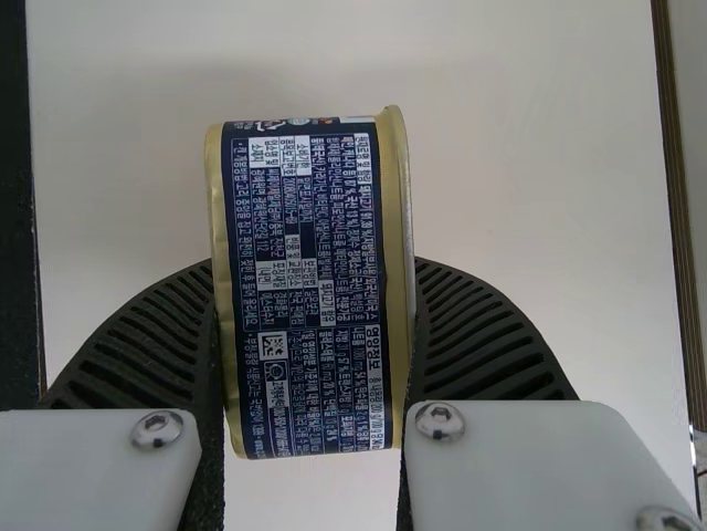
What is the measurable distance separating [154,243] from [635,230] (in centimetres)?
24.1

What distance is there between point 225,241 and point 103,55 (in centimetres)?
14.8

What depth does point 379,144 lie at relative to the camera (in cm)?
9.6

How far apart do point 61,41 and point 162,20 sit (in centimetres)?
4.3

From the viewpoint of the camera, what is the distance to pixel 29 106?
18.0 centimetres

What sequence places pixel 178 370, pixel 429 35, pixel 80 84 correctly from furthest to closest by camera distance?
1. pixel 429 35
2. pixel 80 84
3. pixel 178 370

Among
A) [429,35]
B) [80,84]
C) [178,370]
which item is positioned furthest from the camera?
[429,35]

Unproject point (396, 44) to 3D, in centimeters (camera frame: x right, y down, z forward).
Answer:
(2.0, -10.7, 21.0)

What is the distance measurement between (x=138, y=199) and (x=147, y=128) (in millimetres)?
31

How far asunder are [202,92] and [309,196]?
129 millimetres

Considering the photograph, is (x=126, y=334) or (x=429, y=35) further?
(x=429, y=35)

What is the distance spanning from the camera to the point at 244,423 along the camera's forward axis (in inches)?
3.87

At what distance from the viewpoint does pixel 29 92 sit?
0.180 meters

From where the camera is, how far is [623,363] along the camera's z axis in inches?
9.01

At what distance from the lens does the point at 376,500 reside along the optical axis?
0.680 ft

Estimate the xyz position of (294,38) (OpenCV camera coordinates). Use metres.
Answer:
(-0.028, -0.106, 0.201)

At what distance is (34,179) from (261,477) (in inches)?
6.40

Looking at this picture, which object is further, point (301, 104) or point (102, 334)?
point (301, 104)

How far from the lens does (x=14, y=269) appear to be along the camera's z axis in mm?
177

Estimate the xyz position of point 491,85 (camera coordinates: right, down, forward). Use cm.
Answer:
(6.9, -9.1, 21.9)

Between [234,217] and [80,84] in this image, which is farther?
[80,84]

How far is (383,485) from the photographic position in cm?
20.7

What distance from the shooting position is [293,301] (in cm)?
9.6
